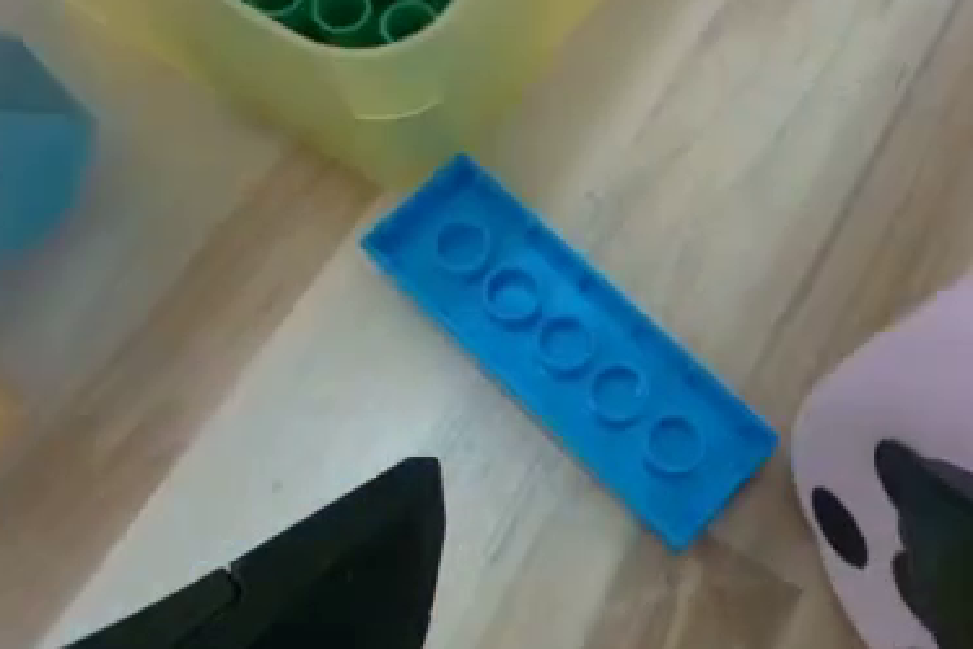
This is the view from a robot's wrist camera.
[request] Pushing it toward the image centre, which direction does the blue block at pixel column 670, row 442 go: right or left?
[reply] left
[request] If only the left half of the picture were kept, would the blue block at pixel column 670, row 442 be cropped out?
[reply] yes
